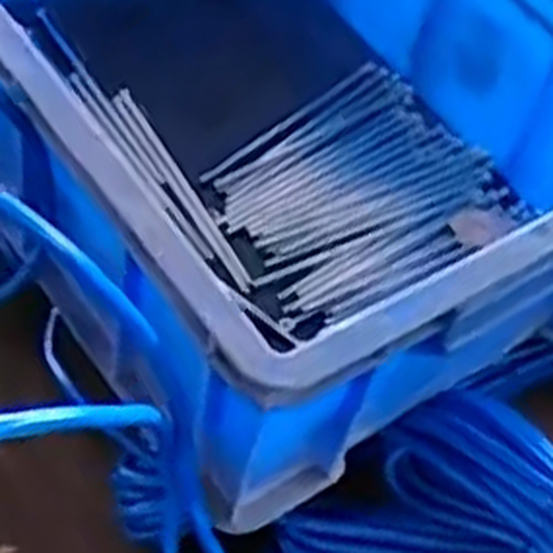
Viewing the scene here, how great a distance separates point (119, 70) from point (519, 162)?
254mm

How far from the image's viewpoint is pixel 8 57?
1.723 ft

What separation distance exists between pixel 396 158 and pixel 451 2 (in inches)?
3.88

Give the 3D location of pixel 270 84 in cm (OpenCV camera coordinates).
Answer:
(-0.4, -12.2, 74.8)

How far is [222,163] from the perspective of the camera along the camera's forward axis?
27.49 inches

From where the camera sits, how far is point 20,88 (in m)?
0.535

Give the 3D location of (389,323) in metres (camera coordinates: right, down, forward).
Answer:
(0.045, 0.019, 0.475)

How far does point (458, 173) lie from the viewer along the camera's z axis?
71.0 centimetres

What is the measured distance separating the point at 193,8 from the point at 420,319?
0.384 meters

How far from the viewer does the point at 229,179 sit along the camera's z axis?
2.269ft

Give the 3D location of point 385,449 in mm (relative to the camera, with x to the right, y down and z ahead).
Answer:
(57, 90, 620)

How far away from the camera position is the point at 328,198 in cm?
70.0

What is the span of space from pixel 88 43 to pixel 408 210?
9.20 inches

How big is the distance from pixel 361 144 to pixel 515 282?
9.28 inches

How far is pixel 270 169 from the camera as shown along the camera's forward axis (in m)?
0.703

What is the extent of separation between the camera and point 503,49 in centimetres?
68.6

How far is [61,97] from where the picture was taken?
52.2 centimetres
